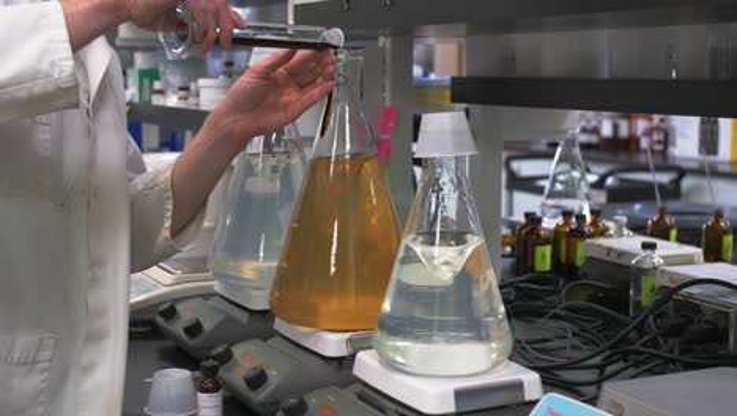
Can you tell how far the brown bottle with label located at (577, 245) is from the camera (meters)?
2.94 m.

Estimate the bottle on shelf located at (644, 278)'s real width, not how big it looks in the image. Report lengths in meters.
0.05 m.

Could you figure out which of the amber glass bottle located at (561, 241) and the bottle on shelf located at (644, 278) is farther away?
The amber glass bottle.

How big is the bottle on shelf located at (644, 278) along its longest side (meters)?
0.13 m.

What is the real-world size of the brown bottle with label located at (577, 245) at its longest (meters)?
0.12 m.

